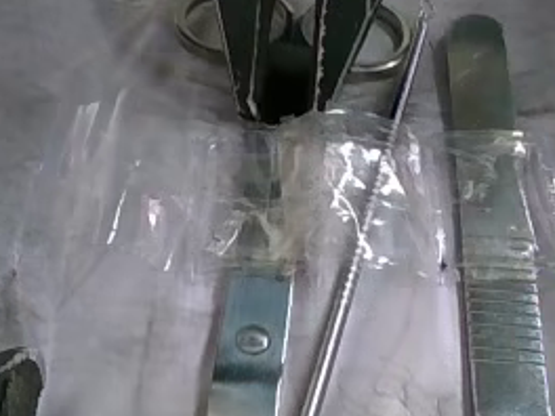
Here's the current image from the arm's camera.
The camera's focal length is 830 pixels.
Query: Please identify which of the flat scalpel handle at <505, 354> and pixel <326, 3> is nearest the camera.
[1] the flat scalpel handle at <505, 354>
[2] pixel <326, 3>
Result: 1
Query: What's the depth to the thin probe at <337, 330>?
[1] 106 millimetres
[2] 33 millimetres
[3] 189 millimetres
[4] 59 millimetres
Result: 1
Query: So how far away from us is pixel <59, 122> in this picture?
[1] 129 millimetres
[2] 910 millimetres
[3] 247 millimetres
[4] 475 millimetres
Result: 1
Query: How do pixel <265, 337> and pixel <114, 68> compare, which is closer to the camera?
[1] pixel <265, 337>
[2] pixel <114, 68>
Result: 1
